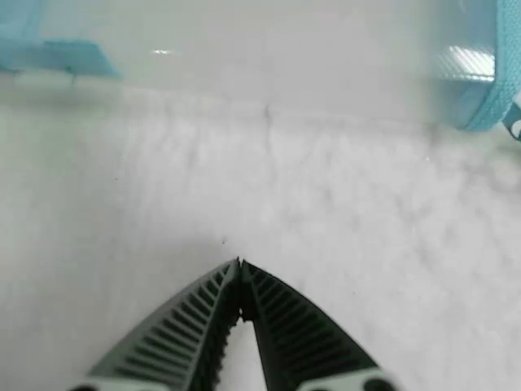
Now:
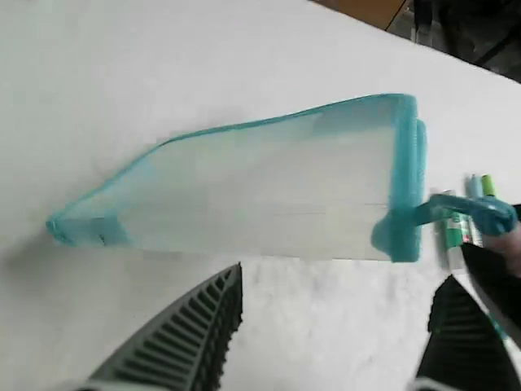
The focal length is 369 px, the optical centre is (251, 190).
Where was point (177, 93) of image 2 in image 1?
out of view
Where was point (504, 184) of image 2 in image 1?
out of view
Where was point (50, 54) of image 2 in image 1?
out of view
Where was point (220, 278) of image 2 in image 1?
on the gripper
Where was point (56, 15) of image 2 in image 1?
out of view
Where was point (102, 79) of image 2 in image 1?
out of view
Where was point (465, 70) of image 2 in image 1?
out of view
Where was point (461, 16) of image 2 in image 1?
out of view
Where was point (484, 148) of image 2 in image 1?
out of view
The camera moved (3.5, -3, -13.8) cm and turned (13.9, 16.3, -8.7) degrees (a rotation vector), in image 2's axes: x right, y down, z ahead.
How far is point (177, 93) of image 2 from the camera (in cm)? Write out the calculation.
In image 1: out of view, so can't triangulate
Depth ~ 30.4 cm
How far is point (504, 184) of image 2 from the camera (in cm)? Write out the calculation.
In image 1: out of view, so can't triangulate
Depth ~ 36.6 cm
